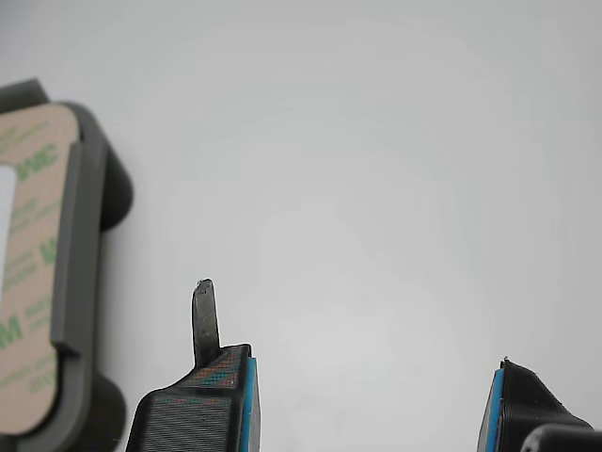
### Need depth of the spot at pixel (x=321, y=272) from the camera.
approximately 11.7 in

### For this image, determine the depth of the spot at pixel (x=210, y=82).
approximately 13.8 in

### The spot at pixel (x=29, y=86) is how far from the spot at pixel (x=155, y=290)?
approximately 4.9 in

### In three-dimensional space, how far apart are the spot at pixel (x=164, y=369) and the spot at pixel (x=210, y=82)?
approximately 6.4 in

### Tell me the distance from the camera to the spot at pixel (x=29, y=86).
approximately 11.5 in

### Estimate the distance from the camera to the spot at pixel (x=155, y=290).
approximately 11.8 in

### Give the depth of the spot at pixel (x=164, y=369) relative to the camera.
approximately 11.2 in

